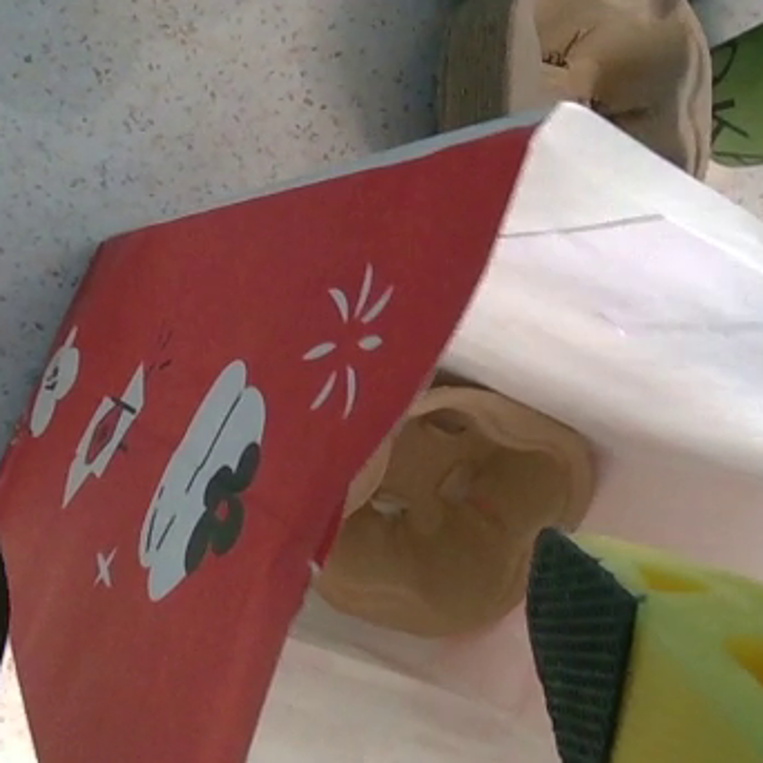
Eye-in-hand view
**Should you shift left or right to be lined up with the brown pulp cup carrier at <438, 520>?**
right

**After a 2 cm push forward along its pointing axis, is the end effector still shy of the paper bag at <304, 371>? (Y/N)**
Y

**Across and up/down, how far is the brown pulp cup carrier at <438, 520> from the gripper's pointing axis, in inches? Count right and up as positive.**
2.7, -7.3

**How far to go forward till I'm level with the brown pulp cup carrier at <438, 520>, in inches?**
7.9

